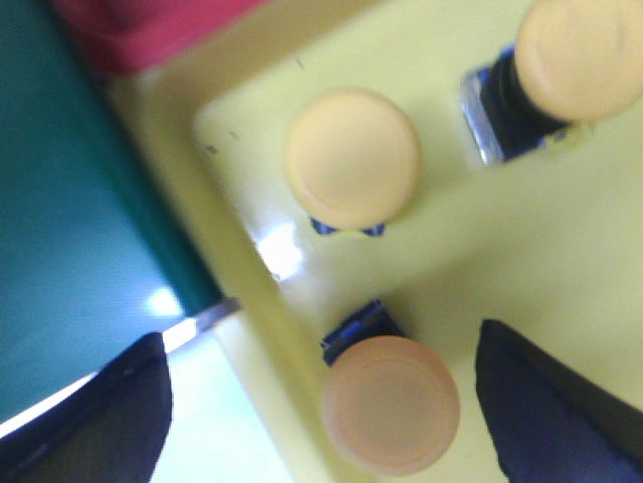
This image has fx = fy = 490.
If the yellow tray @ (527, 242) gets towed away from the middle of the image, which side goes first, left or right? right
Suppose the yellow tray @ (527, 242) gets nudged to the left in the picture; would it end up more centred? yes
